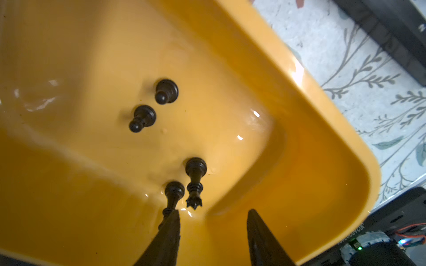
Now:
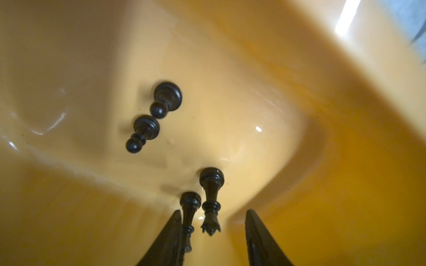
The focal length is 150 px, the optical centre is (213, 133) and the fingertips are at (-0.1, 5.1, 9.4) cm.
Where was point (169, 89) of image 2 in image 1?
[169, 85]
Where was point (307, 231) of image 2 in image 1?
[272, 212]
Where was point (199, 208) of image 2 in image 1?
[182, 195]
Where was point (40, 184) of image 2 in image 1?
[31, 162]
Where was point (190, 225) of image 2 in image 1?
[174, 209]
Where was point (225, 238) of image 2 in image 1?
[204, 229]
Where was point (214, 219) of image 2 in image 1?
[197, 196]
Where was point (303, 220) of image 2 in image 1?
[270, 204]
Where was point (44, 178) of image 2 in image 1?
[35, 158]
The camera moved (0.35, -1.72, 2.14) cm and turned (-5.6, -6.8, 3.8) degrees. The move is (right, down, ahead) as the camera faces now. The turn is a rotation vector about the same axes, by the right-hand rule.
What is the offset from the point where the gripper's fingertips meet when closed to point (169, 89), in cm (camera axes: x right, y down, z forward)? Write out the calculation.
In image 1: (169, 85)
Lens distortion: small, but non-square pixels can throw off triangulation
Depth ≈ 8.1 cm
Right of the camera ≈ -2.4 cm
Down from the camera ≈ -2.2 cm
From the fingertips = (right, down, depth) - fingertips = (-2.4, -2.2, 8.1) - (-0.1, 5.1, 9.4) = (-2.3, -7.3, -1.3) cm
Between the fingers? no
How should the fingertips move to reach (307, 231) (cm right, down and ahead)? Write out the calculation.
In image 1: (272, 212)
Lens distortion: small
Corrected for the turn = (272, 212) rotated by (5.6, 6.8, -3.8) degrees = (295, 193)
Parallax in y = 193 - 231 = -38 px
Pixels from centre = 193 - 133 = 60 px
Depth = (focal length * move down - pixels from centre * move ahead) / parallax = (150 * (-1.72) - 60 * 2.14) / (-38) = (-258 - 128.4) / (-38) = -386.4 / (-38) = 10.2 cm
Right of the camera ≈ 6.4 cm
Down from the camera ≈ 6.3 cm
From the fingertips = (right, down, depth) - fingertips = (6.4, 6.3, 10.2) - (-0.1, 5.1, 9.4) = (6.5, 1.2, 0.8) cm
Between the fingers? no
